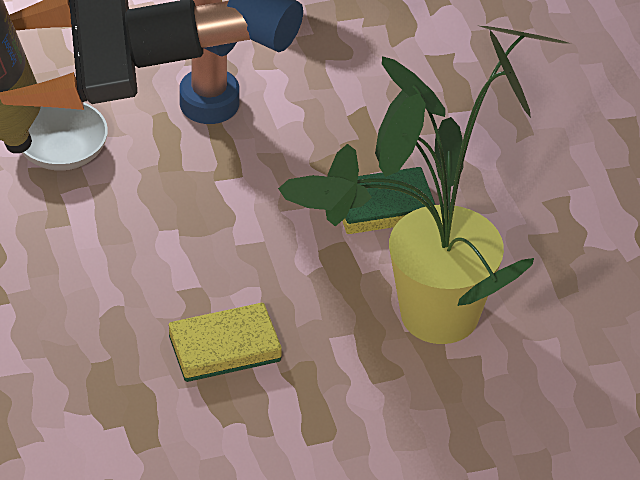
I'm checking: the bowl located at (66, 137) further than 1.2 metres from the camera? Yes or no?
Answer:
Yes.
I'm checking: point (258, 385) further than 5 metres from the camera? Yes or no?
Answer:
No.
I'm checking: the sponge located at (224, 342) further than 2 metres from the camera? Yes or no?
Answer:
Yes.
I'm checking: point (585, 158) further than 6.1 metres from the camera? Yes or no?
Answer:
No.
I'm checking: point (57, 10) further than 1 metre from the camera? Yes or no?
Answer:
Yes.
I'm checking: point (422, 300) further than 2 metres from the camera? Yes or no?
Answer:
Yes.
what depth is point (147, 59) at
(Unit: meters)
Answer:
It's about 2.53 metres away.
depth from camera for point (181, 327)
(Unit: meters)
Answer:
About 2.77 metres.
